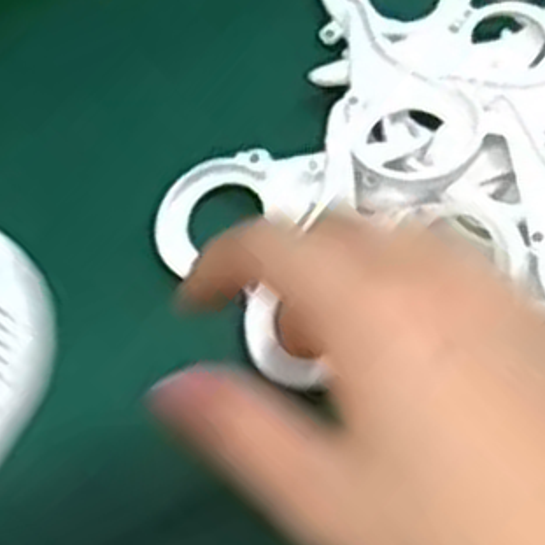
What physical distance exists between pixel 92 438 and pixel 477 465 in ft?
0.540

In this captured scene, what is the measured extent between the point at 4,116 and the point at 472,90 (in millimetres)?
171

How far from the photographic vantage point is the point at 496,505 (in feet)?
0.866

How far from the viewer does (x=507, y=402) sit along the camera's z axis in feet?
0.890

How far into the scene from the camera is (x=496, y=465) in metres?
0.266

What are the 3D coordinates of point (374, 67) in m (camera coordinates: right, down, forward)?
(0.036, -0.073, 0.455)

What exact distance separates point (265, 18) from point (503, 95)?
101mm

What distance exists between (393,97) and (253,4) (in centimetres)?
7.8

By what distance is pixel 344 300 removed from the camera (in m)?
0.289

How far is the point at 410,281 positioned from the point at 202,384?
0.195 feet

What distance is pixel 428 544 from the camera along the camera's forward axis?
0.874 feet

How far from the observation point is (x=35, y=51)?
1.613 feet

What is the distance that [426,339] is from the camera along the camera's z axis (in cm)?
27.7

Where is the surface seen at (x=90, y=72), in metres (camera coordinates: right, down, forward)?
(-0.068, -0.075, 0.486)

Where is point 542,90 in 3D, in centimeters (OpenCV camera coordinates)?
(9.3, -6.3, 44.2)

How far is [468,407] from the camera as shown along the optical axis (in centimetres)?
27.1

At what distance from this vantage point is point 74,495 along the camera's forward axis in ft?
1.289

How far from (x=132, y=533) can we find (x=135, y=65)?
7.18 inches
